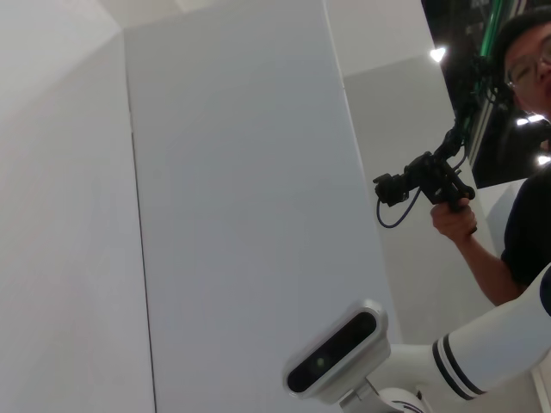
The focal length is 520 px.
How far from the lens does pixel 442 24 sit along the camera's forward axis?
484.0 cm

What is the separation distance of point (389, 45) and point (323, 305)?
1572mm

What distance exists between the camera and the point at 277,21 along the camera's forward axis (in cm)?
96.8

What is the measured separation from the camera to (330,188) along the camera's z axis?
85.4 cm

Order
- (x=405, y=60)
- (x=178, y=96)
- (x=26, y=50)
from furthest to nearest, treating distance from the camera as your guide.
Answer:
(x=405, y=60), (x=178, y=96), (x=26, y=50)

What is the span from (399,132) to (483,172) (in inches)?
162.84

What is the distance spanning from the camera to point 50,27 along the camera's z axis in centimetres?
76.3

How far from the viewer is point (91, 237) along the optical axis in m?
0.74

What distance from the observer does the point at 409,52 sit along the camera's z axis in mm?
2070

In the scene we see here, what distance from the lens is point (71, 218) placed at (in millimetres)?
706

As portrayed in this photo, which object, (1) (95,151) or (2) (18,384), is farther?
(1) (95,151)

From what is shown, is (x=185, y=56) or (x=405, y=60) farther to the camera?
(x=405, y=60)

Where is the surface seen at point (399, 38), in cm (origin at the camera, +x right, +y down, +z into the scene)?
(51.0, -67.6, 209.0)

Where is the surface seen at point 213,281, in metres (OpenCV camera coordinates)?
(-0.092, 0.118, 0.846)

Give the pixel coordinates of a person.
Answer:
[527,228]

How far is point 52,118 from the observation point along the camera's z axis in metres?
0.72

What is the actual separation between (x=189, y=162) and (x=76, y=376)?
410mm

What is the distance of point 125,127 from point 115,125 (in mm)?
34
